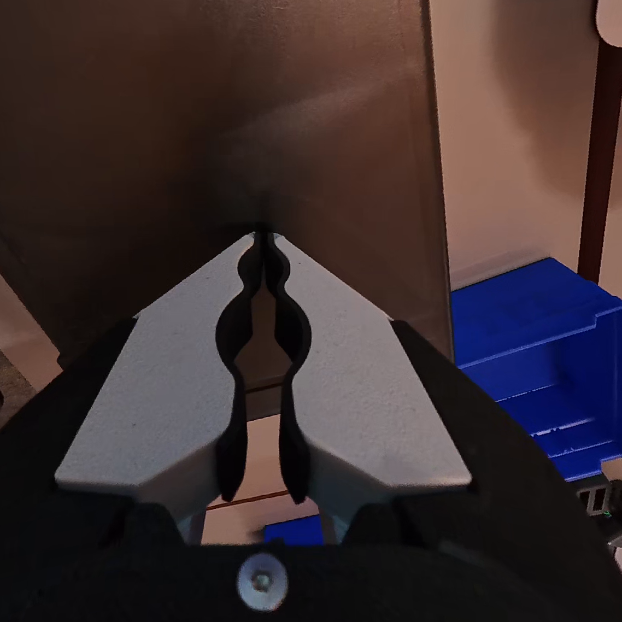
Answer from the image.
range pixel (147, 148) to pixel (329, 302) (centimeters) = 7.7
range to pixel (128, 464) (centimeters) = 6.5
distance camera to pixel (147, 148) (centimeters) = 12.6
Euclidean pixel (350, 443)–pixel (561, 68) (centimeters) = 37.7
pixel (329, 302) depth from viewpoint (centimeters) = 10.1
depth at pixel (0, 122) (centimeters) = 11.5
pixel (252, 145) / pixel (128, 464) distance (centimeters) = 10.0
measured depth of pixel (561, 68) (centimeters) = 33.7
